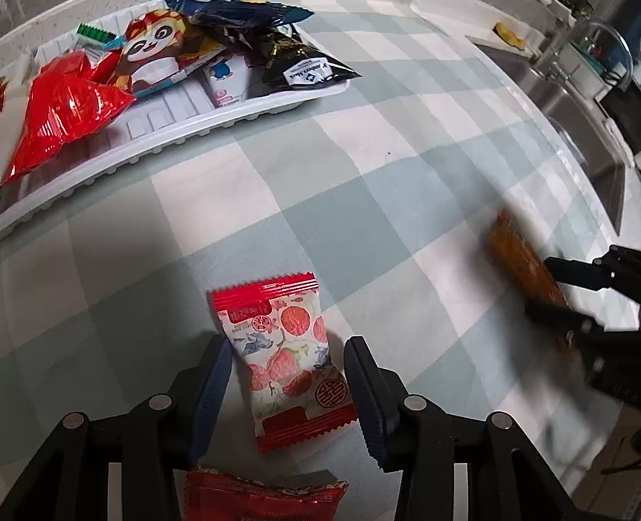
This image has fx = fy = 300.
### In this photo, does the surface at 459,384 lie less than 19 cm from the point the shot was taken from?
yes

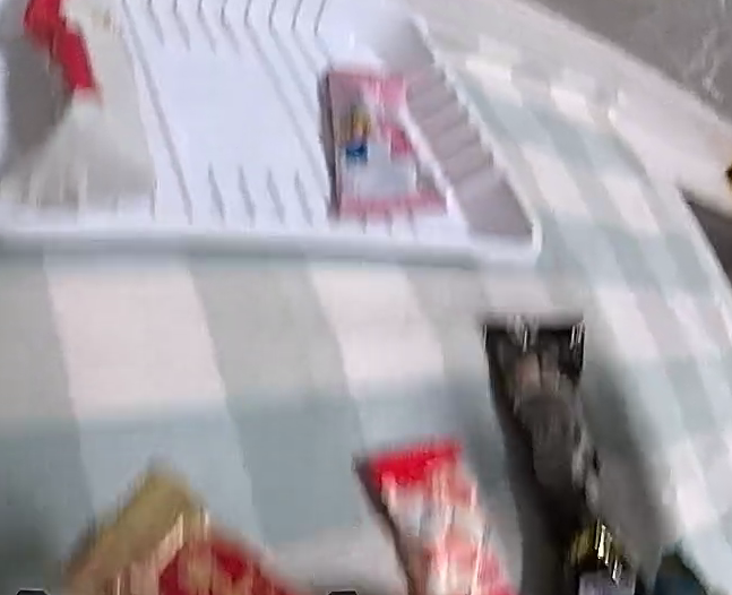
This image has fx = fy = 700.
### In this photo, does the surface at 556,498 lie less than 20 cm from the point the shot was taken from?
no

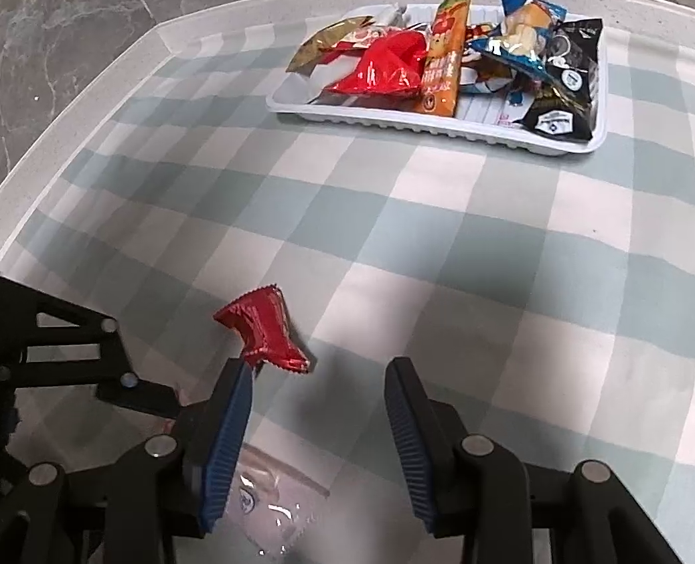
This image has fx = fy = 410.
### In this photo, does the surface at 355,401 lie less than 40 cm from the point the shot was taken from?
yes

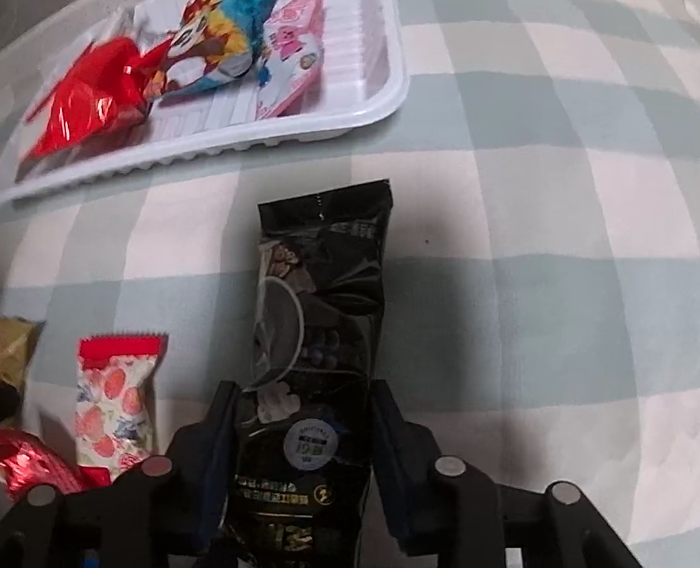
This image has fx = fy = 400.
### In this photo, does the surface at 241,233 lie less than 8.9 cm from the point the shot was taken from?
no

